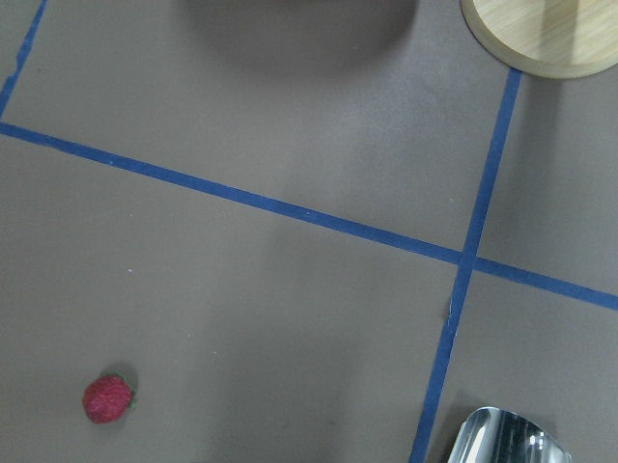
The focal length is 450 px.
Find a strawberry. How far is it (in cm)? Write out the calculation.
Location: (106, 399)
Endpoints: (91, 384), (122, 415)
Size in pixels = √((122 - 91)² + (415 - 384)²) = 44 px
Actual size ≈ 3.0 cm
Depth = focal length · actual size / size in pixels = 450 · 3.0 / 44 = 30.7 cm
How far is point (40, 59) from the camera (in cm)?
37.7
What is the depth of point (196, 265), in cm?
33.9
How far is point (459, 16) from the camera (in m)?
0.363
